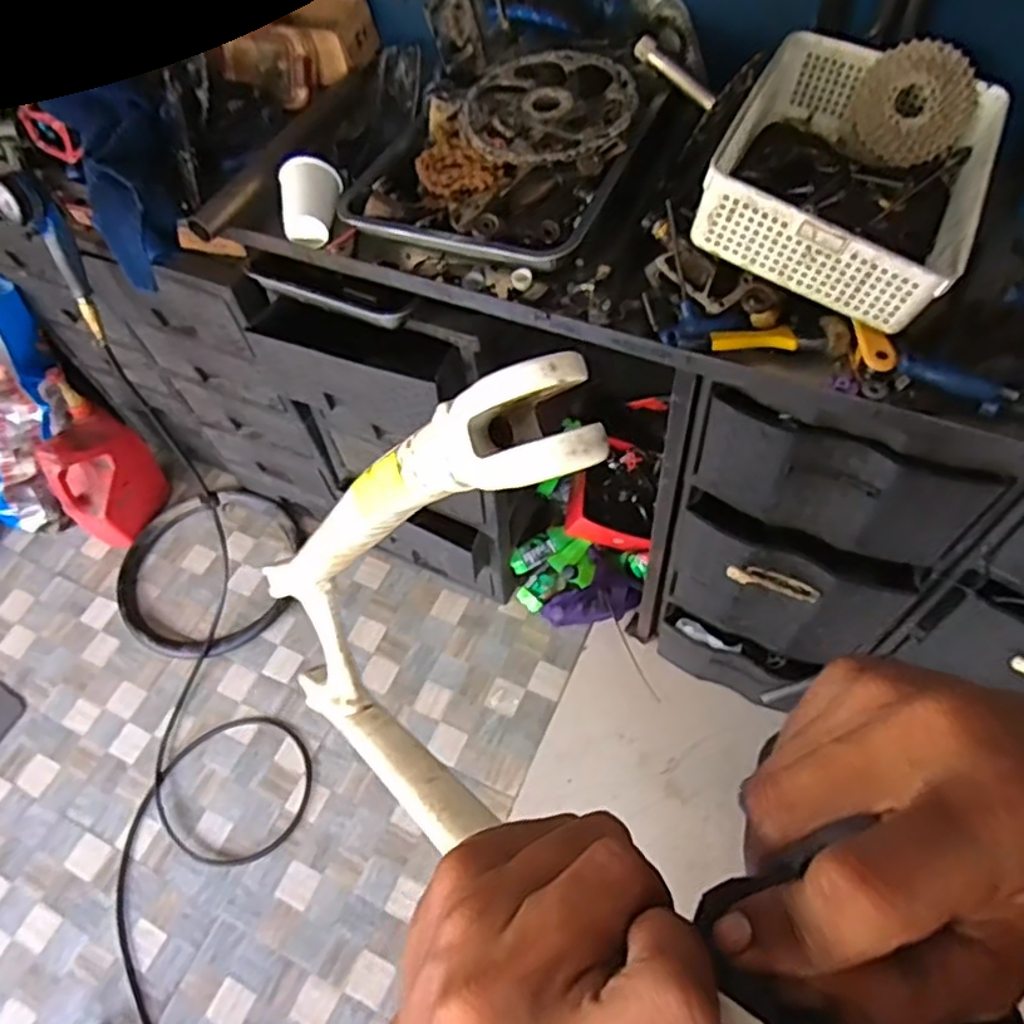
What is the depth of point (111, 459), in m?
1.53
